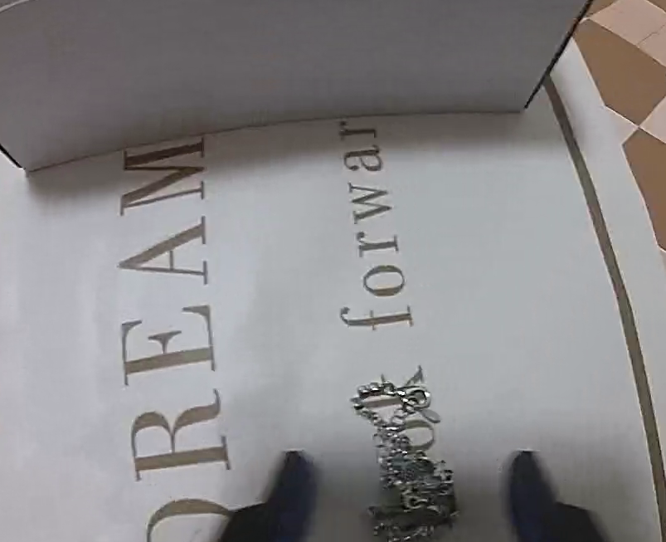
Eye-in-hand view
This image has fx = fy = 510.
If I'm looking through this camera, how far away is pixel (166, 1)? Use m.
I'd estimate 0.105m.
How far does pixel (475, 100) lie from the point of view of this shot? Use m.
Pixel (475, 100) sits about 0.160m away.
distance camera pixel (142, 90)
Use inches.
About 5.3in.
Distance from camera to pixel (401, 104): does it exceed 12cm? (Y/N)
Y
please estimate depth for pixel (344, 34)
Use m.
It's 0.126m away.
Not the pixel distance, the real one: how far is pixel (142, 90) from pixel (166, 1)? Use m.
Looks like 0.035m.
